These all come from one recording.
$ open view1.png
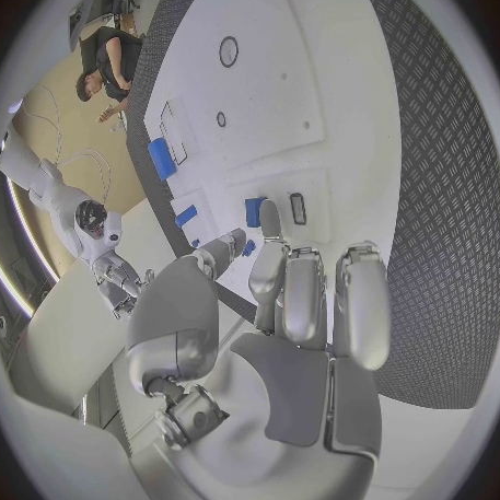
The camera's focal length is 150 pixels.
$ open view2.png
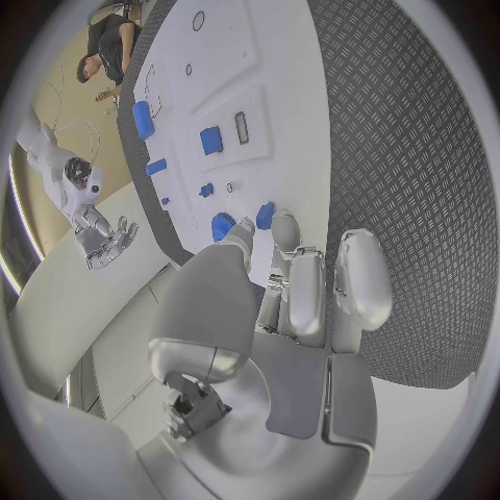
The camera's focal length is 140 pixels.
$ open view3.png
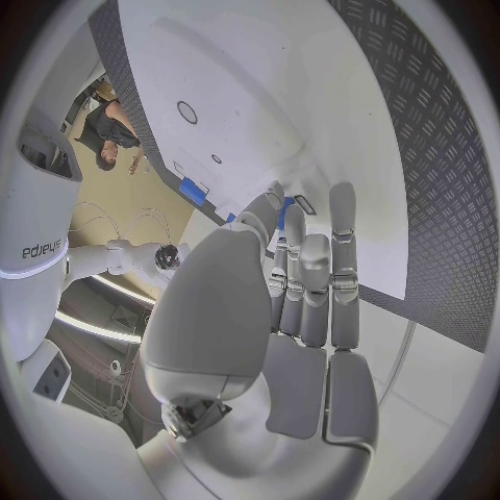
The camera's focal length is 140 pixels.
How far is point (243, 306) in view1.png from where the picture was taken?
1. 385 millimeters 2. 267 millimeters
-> 1. 385 millimeters
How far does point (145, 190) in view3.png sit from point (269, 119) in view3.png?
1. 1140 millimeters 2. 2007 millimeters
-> 2. 2007 millimeters
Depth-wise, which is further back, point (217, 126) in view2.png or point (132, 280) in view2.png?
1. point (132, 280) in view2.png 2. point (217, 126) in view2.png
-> 1. point (132, 280) in view2.png
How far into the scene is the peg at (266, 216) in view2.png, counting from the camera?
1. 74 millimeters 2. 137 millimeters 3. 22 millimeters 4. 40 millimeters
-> 2. 137 millimeters
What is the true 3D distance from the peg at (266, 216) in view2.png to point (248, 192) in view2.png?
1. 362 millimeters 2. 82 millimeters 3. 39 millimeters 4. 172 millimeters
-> 3. 39 millimeters
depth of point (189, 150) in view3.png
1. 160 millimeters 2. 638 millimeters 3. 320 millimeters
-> 1. 160 millimeters
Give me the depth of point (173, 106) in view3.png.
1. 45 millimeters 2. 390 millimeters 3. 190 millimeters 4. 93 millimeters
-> 4. 93 millimeters
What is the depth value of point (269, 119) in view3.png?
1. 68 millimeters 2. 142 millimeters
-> 1. 68 millimeters
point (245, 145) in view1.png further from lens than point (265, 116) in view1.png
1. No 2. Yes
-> 2. Yes
